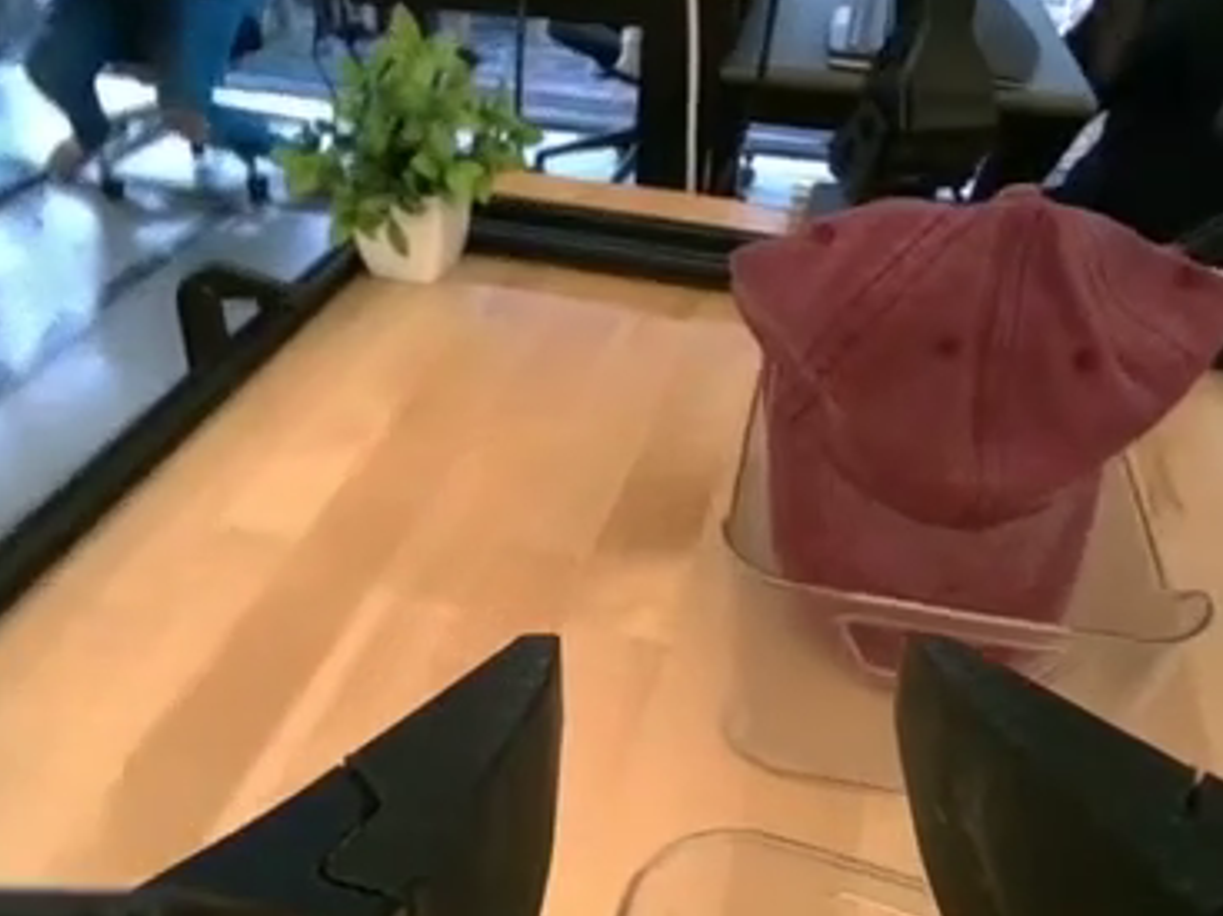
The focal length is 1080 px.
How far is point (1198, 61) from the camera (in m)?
1.207
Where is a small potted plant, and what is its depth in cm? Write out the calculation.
Location: (398, 161)
Edges: (338, 228), (475, 82)
Size in pixels = sqrt((475 - 338)^2 + (228 - 82)^2) = 200 px
Real size ≈ 13.3 cm
Distance = focal length * real size / size in pixels = 1080 * 13.3 / 200 = 71.8 cm
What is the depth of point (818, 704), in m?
0.444
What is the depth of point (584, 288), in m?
0.797
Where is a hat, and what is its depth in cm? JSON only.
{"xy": [991, 334], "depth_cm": 41.2}
